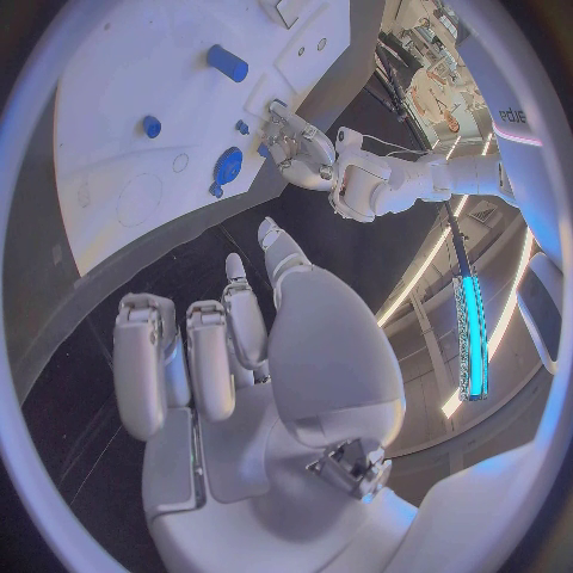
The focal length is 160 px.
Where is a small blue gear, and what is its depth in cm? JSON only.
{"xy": [227, 166], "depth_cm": 23.0}
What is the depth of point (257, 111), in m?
0.190
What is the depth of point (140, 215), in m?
0.151
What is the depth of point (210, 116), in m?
0.139
